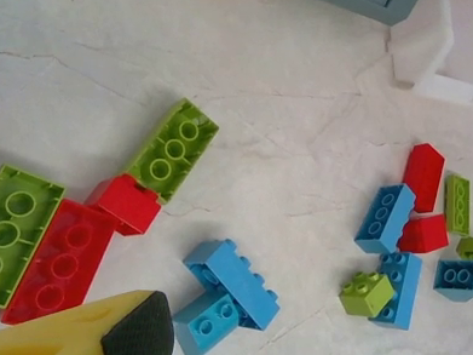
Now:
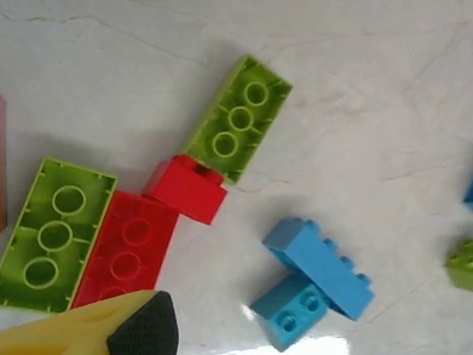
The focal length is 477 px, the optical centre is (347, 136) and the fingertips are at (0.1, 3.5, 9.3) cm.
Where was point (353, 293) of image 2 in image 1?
[263, 305]
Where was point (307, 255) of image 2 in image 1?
[225, 267]
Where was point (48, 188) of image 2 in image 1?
[3, 192]
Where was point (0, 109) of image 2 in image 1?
out of view
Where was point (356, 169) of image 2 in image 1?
[266, 204]
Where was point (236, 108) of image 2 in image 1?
[171, 140]
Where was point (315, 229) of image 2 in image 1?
[233, 246]
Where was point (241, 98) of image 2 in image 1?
[176, 133]
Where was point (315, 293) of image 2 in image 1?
[229, 302]
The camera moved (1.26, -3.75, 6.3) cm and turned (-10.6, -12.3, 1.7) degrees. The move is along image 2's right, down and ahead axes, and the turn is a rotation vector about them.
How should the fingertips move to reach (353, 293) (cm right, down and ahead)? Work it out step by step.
Same point in image 1: (263, 305)
Lens distortion: small
With the camera's turn undone = (263, 305) rotated by (10.6, 12.3, -1.7) degrees = (371, 210)
Disparity in y = 210 − 293 = -83 px
Pixels from centre = 210 − 136 = 74 px
Depth = (focal length × move down − pixels from centre × move ahead) / disparity = (477 × (-3.75) − 74 × 6.3) / (-83) = (-1788.75 − 466.2) / (-83) = -2254.95 / (-83) = 27.2 cm
Right of the camera = (x − centre x) × depth / focal length = (353 − 347) × 27.2 / 477 = 0.3 cm
Down from the camera = (y − centre y) × depth / focal length = (293 − 136) × 27.2 / 477 = 9.0 cm
Offset = (right, down, depth) − fingertips = (0.3, 9.0, 27.2) − (0.1, 3.5, 9.3) = (0.2, 5.5, 17.9) cm
Between the fingers? no
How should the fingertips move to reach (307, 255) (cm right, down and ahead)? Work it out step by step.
Same point in image 1: (225, 267)
Lens distortion: small
With the camera's turn undone = (225, 267) rotated by (10.6, 12.3, -1.7) degrees = (335, 175)
Disparity in y = 175 − 255 = -80 px
Pixels from centre = 175 − 136 = 39 px
Depth = (focal length × move down − pixels from centre × move ahead) / disparity = (477 × (-3.75) − 39 × 6.3) / (-80) = (-1788.75 − 245.7) / (-80) = -2034.45 / (-80) = 25.4 cm
Right of the camera = (x − centre x) × depth / focal length = (307 − 347) × 25.4 / 477 = -2.1 cm
Down from the camera = (y − centre y) × depth / focal length = (255 − 136) × 25.4 / 477 = 6.3 cm
Offset = (right, down, depth) − fingertips = (-2.1, 6.3, 25.4) − (0.1, 3.5, 9.3) = (-2.2, 2.8, 16.1) cm
Between the fingers? no
